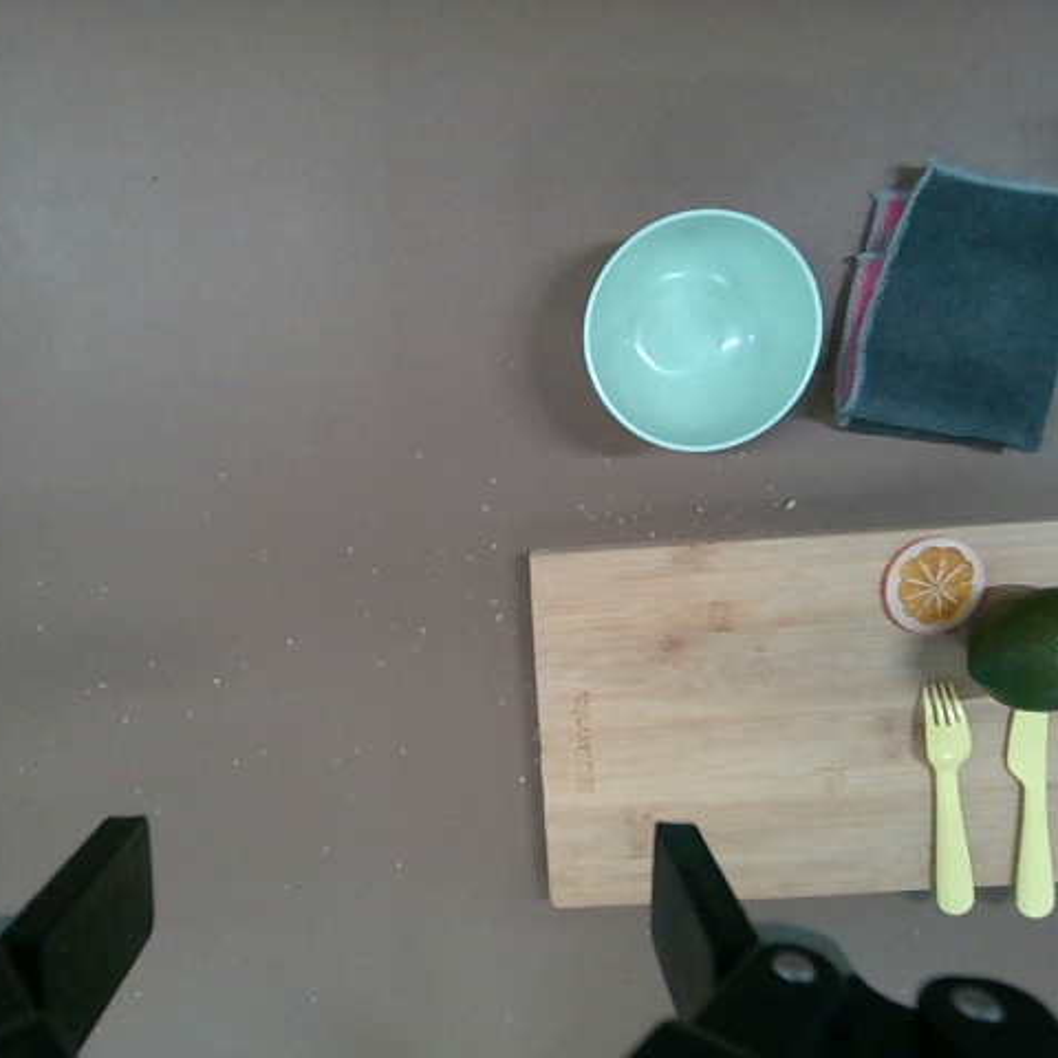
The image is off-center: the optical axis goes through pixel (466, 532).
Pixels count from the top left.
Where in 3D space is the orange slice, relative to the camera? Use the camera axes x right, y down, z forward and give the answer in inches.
(10.6, 1.1, 19.3)
